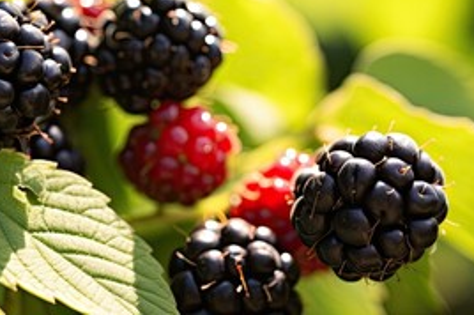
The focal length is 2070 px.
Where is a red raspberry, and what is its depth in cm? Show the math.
Pixel: (276, 206)
Edges: (264, 169), (303, 273)
Span in the image = √((303 − 264)² + (273 − 169)²) = 111 px
True span ≈ 1.6 cm
Distance from the camera = focal length × true span ÷ span in the image = 2070 × 1.6 ÷ 111 = 29.8 cm
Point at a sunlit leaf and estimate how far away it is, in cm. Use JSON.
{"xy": [241, 15], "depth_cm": 37.4}
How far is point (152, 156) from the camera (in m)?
0.318
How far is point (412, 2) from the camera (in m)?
0.561
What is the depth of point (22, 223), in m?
0.272
